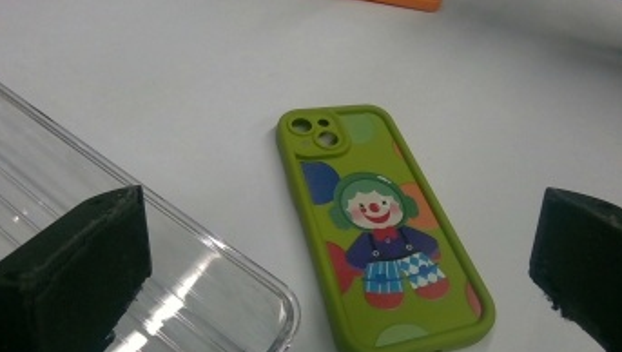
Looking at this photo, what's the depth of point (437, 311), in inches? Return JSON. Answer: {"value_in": 6.9}
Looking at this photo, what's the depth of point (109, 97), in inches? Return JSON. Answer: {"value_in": 9.8}
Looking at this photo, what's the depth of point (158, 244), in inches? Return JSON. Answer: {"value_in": 7.5}
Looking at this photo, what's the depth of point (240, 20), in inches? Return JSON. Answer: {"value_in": 12.9}
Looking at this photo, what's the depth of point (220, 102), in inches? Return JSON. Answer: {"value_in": 10.3}
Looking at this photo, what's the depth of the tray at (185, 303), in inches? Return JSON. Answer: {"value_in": 6.9}
